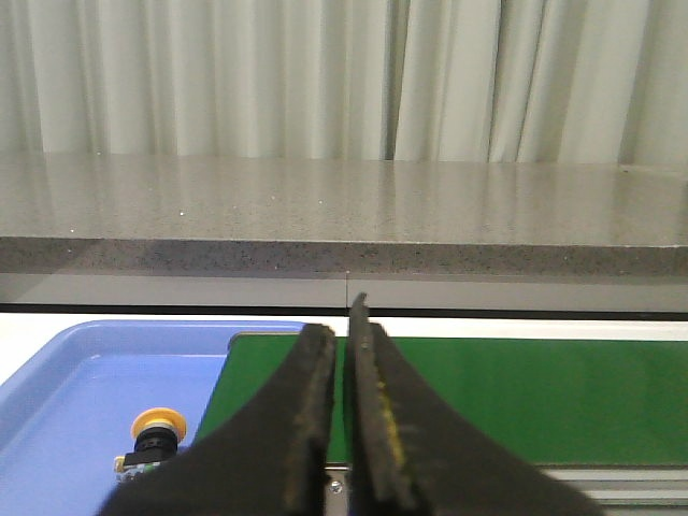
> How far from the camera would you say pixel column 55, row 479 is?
37.7 cm.
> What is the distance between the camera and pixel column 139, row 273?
61.9 cm.
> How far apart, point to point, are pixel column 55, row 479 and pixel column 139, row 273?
27.6 cm.
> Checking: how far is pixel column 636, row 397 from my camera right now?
36.7 cm.
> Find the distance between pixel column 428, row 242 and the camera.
61.2 cm.
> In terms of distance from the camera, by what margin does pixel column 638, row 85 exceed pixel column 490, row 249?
57.5 cm.
